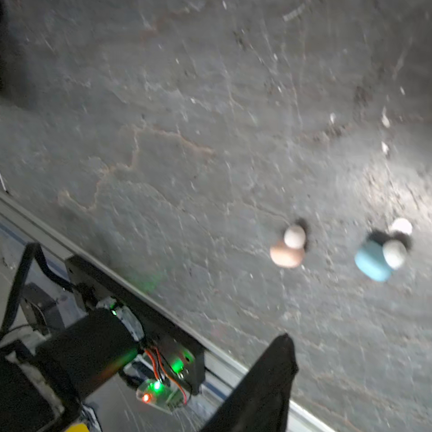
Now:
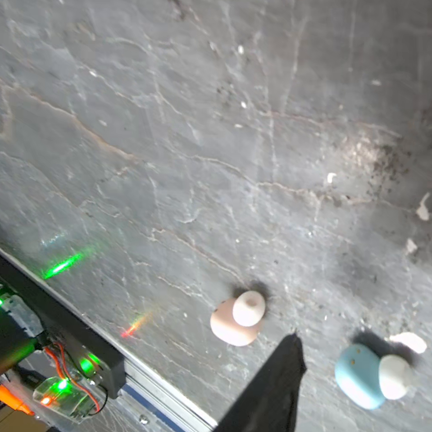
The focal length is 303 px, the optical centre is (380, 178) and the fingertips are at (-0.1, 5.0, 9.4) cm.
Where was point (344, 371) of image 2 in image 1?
[360, 255]
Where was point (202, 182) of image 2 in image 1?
[259, 152]
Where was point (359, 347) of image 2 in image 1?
[369, 242]
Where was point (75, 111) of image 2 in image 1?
[180, 131]
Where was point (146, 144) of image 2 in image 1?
[223, 137]
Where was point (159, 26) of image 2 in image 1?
[231, 57]
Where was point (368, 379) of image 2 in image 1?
[378, 258]
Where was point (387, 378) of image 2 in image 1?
[389, 255]
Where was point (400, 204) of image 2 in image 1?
[372, 120]
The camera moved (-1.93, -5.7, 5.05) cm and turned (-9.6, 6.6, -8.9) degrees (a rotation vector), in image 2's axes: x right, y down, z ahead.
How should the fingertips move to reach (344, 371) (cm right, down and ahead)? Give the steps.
In image 1: (360, 255)
Lens distortion: small
Corrected for the turn = (360, 255) rotated by (9.6, -6.6, 8.9) degrees = (318, 197)
Disparity in y = 197 - 371 = -174 px
Pixels from centre = 197 - 178 = 19 px
Depth = (focal length × move down - pixels from centre × move ahead) / disparity = (303 × (-5.7) - 19 × 5.05) / (-174) = (-1727.1 - 95.95) / (-174) = -1823.05 / (-174) = 10.5 cm
Right of the camera ≈ -1.2 cm
Down from the camera ≈ 6.3 cm
Offset = (right, down, depth) - fingertips = (-1.2, 6.3, 10.5) - (-0.1, 5.0, 9.4) = (-1.1, 1.3, 1.1) cm
Would closing now pinch that exact spot? maybe
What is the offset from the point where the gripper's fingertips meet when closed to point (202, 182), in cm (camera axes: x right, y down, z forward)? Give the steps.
In image 1: (259, 152)
Lens distortion: small
Corrected for the turn = (259, 152) rotated by (9.6, -6.6, 8.9) degrees = (221, 73)
Disparity in y = 73 - 182 = -109 px
Pixels from centre = 73 - 178 = -105 px
Depth = (focal length × move down - pixels from centre × move ahead) / disparity = (303 × (-5.7) - (-105) × 5.05) / (-109) = (-1727.1 - (-530.25)) / (-109) = -1196.85 / (-109) = 11.0 cm
Right of the camera = (x - centre x) × depth / focal length = (202 - 380) × 11.0 / 303 = -6.5 cm
Down from the camera = (y - centre y) × depth / focal length = (182 - 178) × 11.0 / 303 = 0.1 cm
Offset = (right, down, depth) - fingertips = (-6.5, 0.1, 11.0) - (-0.1, 5.0, 9.4) = (-6.4, -4.9, 1.6) cm
Would closing now pinch that exact spot? no
